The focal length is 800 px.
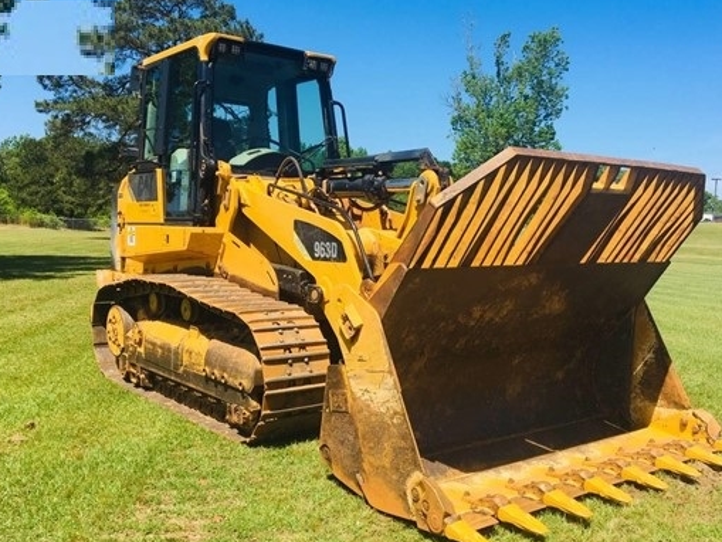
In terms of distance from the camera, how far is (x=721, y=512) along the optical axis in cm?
453

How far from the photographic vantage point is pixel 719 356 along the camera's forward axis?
924 cm

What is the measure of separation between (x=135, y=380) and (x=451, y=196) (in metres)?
4.24

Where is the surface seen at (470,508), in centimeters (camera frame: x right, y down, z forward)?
(59, 129, 427)

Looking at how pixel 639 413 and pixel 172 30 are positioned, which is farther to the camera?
pixel 172 30

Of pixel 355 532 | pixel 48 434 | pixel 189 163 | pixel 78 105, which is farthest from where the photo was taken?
pixel 78 105

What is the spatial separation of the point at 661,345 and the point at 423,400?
6.43 ft

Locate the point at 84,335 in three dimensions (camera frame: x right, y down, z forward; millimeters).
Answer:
(-3447, 808, 10067)

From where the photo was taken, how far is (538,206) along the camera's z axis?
15.7ft

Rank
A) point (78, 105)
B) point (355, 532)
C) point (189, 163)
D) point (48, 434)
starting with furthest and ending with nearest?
point (78, 105) > point (189, 163) > point (48, 434) > point (355, 532)

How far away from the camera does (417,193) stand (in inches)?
196

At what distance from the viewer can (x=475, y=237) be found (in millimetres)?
4686

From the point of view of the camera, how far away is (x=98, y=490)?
4.66m

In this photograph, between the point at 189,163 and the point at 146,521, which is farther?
the point at 189,163

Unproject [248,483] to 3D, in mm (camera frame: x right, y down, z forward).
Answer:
(-686, 1300, 4877)

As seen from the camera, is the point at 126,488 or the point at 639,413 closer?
the point at 126,488

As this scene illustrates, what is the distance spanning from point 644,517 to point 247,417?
2.67 metres

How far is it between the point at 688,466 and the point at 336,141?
176 inches

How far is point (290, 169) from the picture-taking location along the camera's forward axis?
23.1ft

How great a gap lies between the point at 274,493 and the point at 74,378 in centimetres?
364

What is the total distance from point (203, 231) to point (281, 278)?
1129 millimetres

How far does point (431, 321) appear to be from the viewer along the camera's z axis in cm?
505

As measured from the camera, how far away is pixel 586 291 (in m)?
5.66
